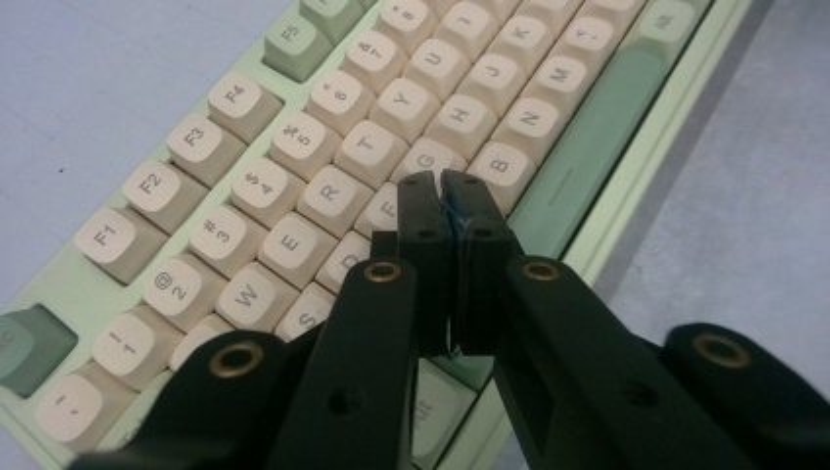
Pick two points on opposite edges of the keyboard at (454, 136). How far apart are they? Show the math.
Physical size ≈ 23.9 cm
Edges: (24, 288), (730, 40)
Size in pixels = √((730 - 24)² + (288 - 40)²) = 748 px
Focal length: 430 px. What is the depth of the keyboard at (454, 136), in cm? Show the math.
Depth = focal length · physical size / size in pixels = 430 · 23.9 / 748 = 13.7 cm
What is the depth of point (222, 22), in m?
0.205
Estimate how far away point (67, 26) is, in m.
0.219
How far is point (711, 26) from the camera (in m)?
0.143
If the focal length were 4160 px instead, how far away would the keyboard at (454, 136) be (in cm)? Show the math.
Depth = focal length · physical size / size in pixels = 4160 · 23.9 / 748 = 132.9 cm
